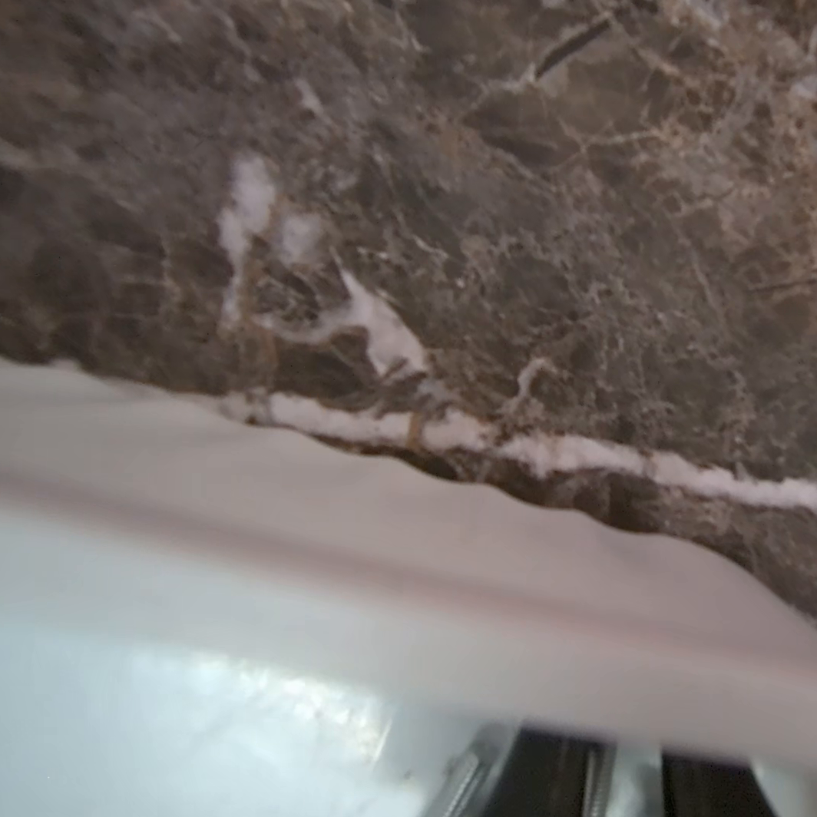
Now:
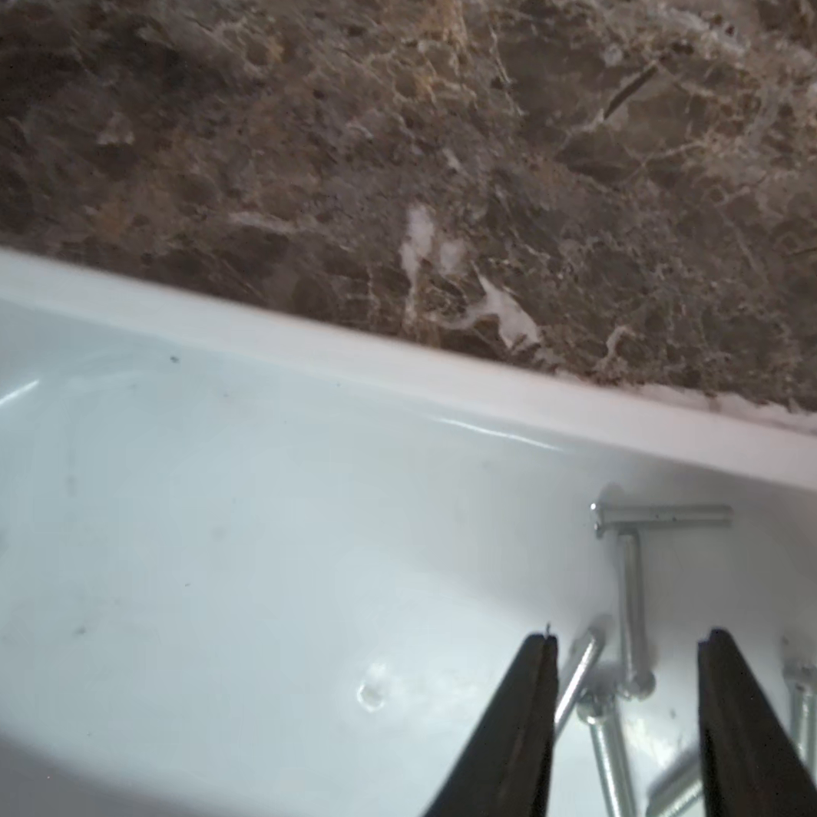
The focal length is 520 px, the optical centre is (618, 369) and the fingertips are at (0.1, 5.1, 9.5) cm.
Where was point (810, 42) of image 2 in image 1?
[798, 30]
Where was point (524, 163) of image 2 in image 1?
[417, 121]
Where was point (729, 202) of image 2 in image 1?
[686, 215]
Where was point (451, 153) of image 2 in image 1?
[308, 88]
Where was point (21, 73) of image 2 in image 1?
out of view
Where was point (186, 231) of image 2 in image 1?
out of view
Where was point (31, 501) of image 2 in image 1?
out of view
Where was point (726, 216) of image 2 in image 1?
[681, 232]
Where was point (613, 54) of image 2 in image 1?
out of view
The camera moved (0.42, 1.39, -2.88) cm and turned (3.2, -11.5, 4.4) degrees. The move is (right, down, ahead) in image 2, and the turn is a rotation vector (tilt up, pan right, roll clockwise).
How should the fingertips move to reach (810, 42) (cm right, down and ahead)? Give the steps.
Same point in image 1: (798, 30)
Lens distortion: small
Without the rotation = (798, 30) rotated by (-3.2, 11.5, -4.4) degrees = (888, 25)
Parallax in x = 888 − 810 = 78 px
Pixels from centre = 888 − 618 = 270 px
Depth = (focal length × move right − pixels from centre × move ahead) / parallax = (520 × 0.42 − 270 × (-2.88)) / 78 = (218.4 − (-777.6)) / 78 = 996 / 78 = 12.8 cm
Right of the camera ≈ 4.7 cm
Down from the camera ≈ -7.5 cm
From the fingertips = (right, down, depth) − fingertips = (4.7, -7.5, 12.8) − (0.1, 5.1, 9.5) = (4.6, -12.6, 3.3) cm
Is that point where the fingertips would close? no
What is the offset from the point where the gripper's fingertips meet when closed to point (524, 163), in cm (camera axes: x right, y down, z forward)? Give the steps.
Same point in image 1: (417, 121)
Lens distortion: small, but non-square pixels can throw off triangulation
Estimated depth ≈ 12.9 cm
Right of the camera ≈ -2.3 cm
Down from the camera ≈ -4.8 cm
From the fingertips = (right, down, depth) − fingertips = (-2.3, -4.8, 12.9) − (0.1, 5.1, 9.5) = (-2.4, -9.9, 3.4) cm
Is that point where the fingertips would close? no
